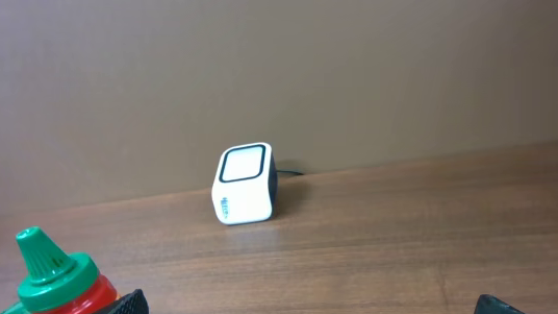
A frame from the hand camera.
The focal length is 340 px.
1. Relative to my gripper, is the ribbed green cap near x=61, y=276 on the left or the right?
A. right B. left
B
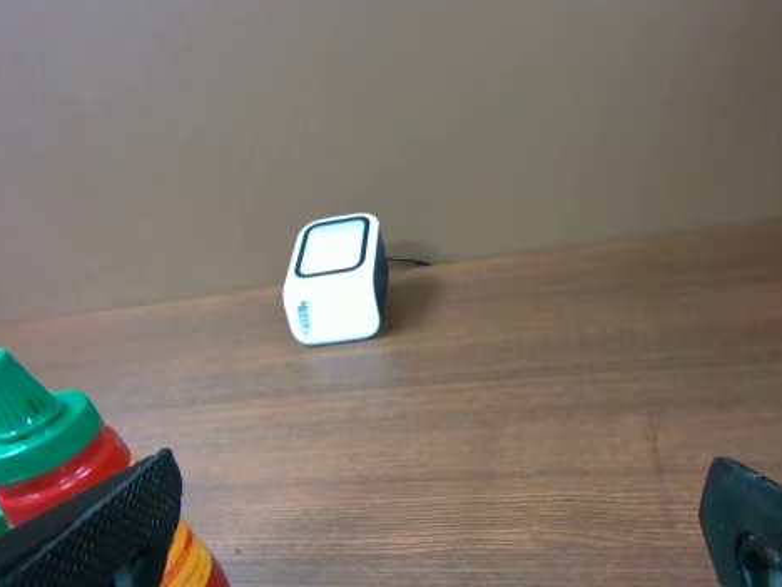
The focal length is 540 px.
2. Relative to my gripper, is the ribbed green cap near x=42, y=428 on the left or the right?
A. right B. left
B
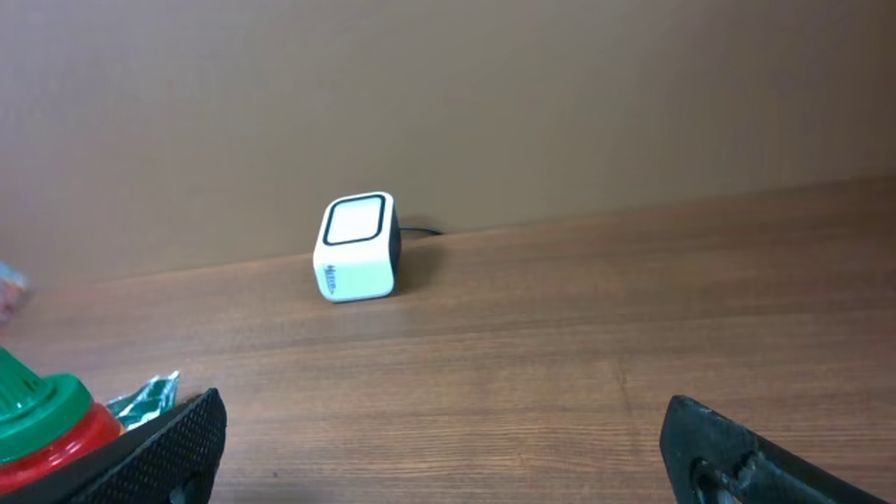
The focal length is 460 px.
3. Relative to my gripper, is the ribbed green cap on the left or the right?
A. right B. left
B
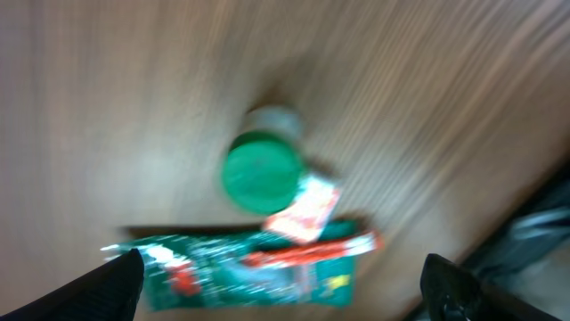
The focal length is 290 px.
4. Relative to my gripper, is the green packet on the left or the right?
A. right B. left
B
